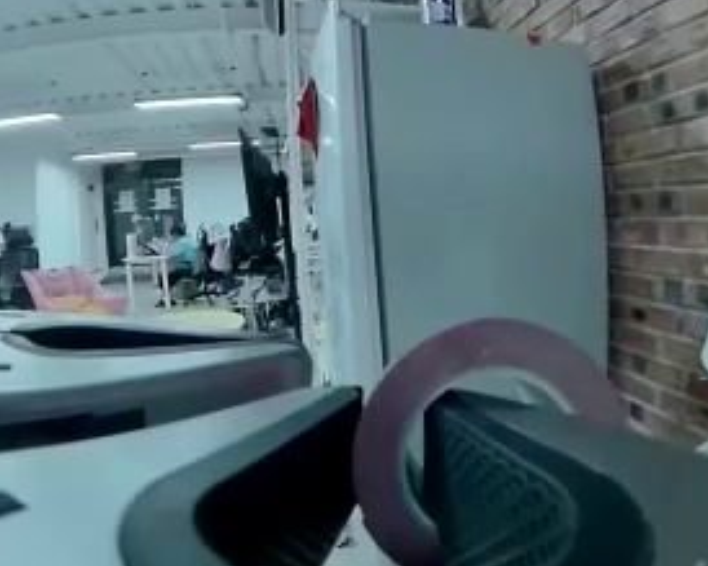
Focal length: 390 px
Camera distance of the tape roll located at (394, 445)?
Its depth is about 10.1 cm.

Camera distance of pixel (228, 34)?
Its depth is about 279.1 cm.

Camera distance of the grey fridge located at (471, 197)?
Its depth is about 62.8 cm.

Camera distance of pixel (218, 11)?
Its depth is about 254.2 cm.

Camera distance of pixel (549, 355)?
Its depth is about 9.7 cm.

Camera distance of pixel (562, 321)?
Its depth is about 70.6 cm.

